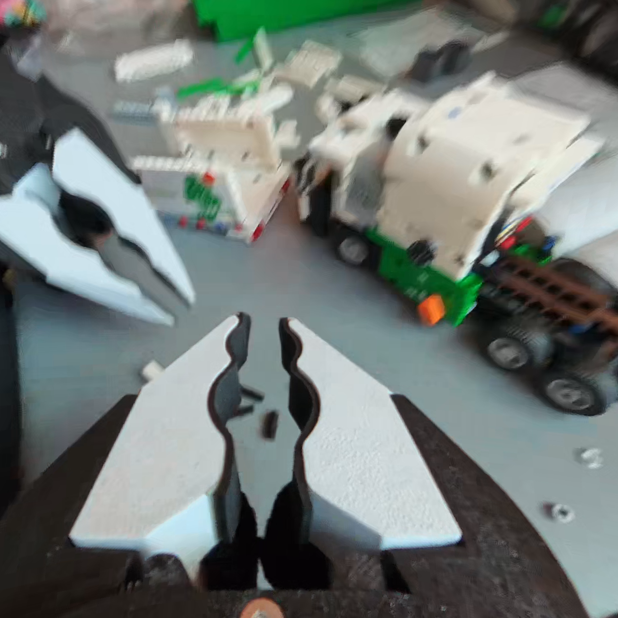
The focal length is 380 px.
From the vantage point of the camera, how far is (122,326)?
0.791 feet

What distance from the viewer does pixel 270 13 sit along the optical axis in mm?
503

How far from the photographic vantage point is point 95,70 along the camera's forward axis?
0.481 metres

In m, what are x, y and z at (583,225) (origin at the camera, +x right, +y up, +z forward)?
(0.168, 0.048, 0.269)

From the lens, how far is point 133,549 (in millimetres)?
55

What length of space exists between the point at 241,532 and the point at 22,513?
0.418ft

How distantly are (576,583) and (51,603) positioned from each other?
197 millimetres

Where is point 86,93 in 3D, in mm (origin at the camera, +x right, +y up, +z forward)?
(-257, 241, 446)

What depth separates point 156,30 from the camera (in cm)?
52.1

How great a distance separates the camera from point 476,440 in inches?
7.67

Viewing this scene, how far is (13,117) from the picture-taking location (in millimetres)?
184

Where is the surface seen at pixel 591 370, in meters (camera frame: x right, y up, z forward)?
(0.126, -0.030, 0.187)

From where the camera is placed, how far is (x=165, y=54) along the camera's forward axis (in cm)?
47.8

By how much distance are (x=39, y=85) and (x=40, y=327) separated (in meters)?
0.140

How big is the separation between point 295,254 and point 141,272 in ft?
0.367

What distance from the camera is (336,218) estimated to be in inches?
10.37

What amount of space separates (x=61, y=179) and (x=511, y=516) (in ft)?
0.734
